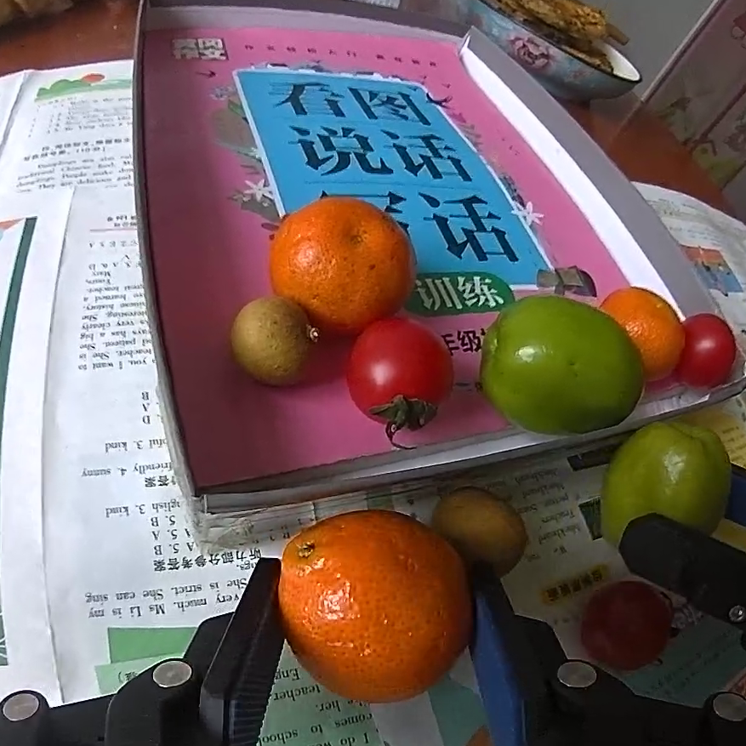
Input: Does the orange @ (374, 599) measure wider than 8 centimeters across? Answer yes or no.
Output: no
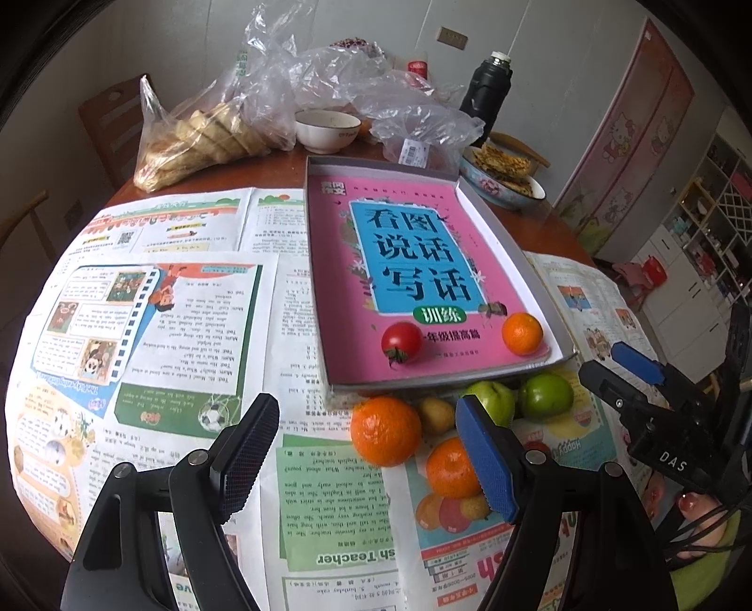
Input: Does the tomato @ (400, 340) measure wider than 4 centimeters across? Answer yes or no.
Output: no
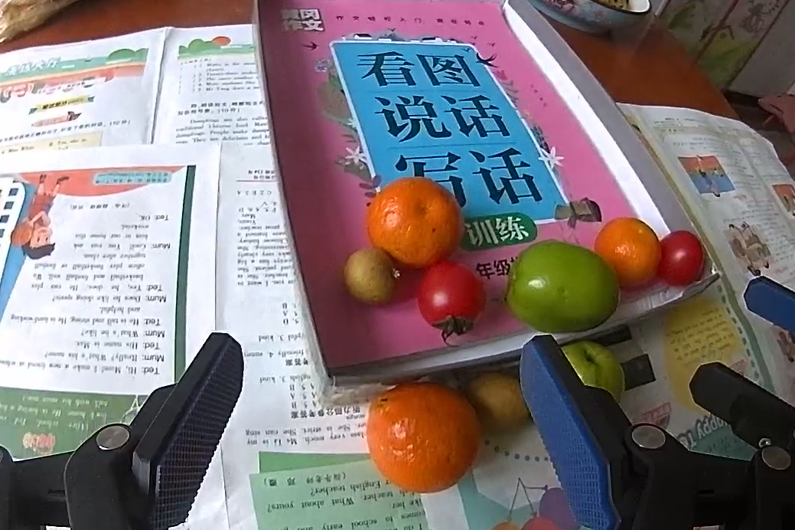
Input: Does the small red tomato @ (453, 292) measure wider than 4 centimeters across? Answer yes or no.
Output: no
